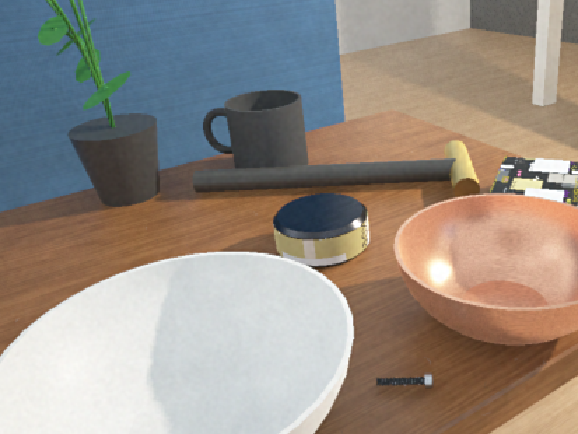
Question: What's the range from the camera to the hammer at pixel 347,174?
Answer: Roughly 640 mm.

Question: What's the depth to the surface at 245,307?
Answer: 424 mm from the camera.

Question: Report the point-to-point distance between the hammer at pixel 347,174 and the mug at pixel 262,129.
Answer: approx 111 mm

Question: What's the length of the vector from the bolt at pixel 406,381 to the bowl at pixel 167,385?
Answer: It's about 155 mm.

Question: distance from camera to the surface at 280,326?
Answer: 407 mm, roughly.

Question: How much distance separates the camera from the surface at 571,177?
Answer: Approximately 536 mm.

